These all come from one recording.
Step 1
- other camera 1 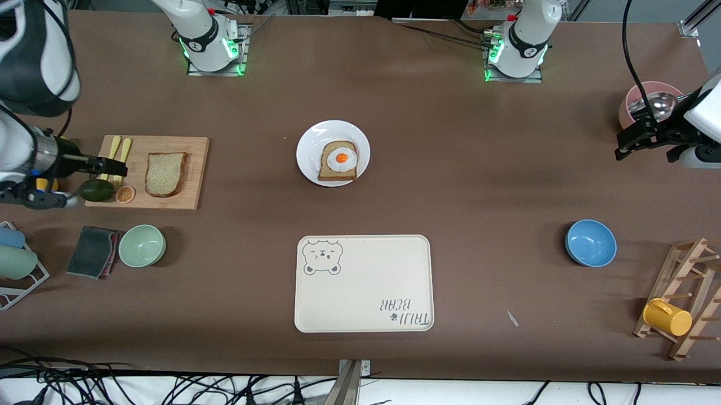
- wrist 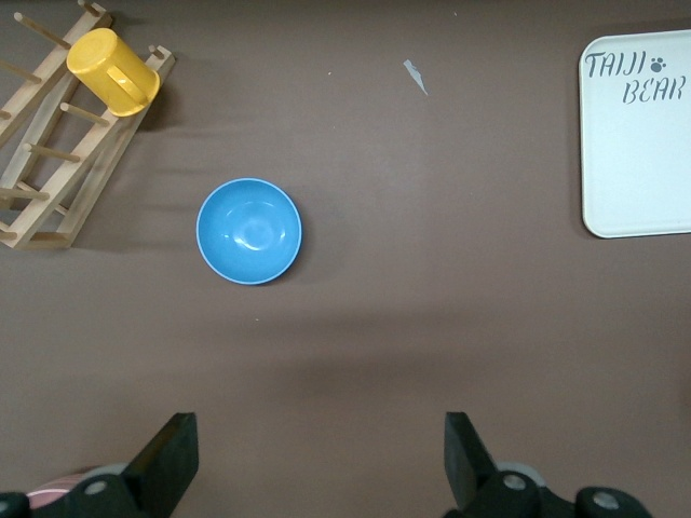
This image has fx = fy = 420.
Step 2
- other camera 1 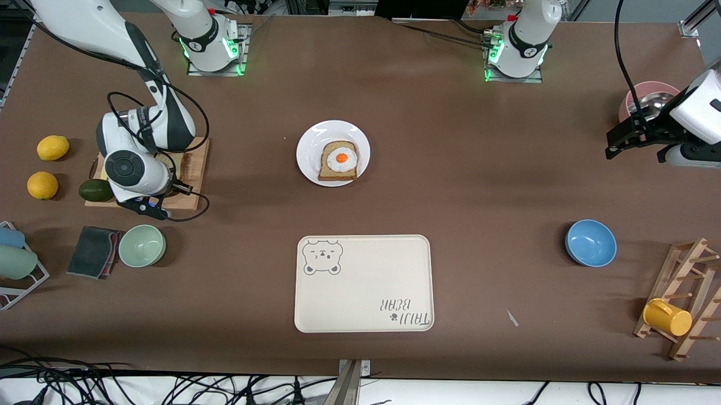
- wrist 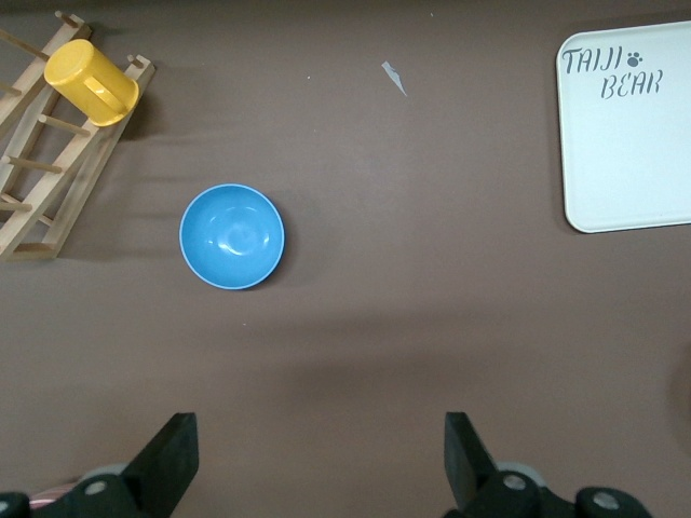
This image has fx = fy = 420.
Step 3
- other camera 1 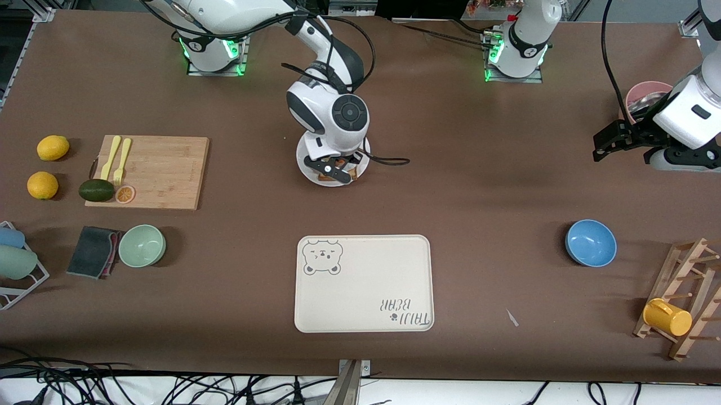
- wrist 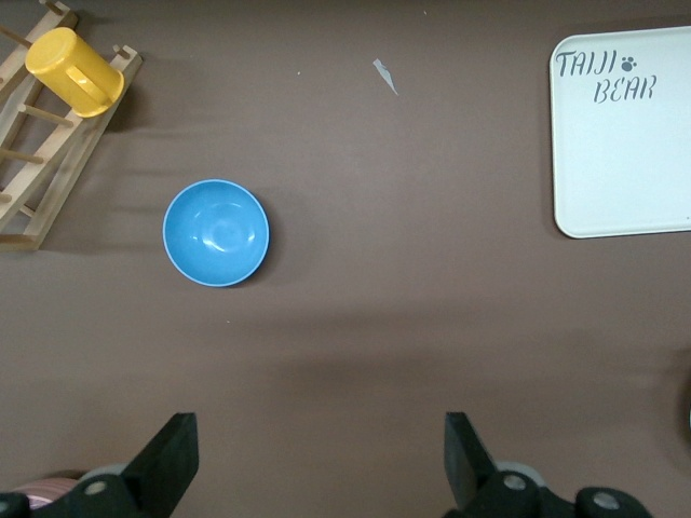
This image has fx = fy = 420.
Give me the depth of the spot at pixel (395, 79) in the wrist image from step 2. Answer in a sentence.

I'd say 560 mm.

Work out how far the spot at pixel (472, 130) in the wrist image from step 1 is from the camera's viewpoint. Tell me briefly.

Close to 561 mm.

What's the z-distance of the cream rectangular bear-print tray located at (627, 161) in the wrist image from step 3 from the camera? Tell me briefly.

Roughly 555 mm.

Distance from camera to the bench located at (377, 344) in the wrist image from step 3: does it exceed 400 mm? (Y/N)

Y

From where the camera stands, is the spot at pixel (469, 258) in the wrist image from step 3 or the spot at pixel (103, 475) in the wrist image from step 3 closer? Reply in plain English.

Closer: the spot at pixel (103, 475) in the wrist image from step 3

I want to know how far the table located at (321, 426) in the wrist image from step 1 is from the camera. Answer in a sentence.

Its depth is about 597 mm.

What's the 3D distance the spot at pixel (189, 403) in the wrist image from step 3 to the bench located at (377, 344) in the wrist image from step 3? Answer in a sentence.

My estimate is 280 mm.

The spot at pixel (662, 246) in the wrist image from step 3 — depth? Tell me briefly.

Close to 566 mm.

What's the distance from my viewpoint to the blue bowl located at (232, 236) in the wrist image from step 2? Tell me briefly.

568 mm from the camera.

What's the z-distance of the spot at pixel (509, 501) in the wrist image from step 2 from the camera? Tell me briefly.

About 97 mm from the camera.

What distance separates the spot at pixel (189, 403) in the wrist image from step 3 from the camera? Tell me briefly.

Roughly 593 mm from the viewpoint.

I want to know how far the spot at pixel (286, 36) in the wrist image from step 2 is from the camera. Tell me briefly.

Maybe 558 mm.

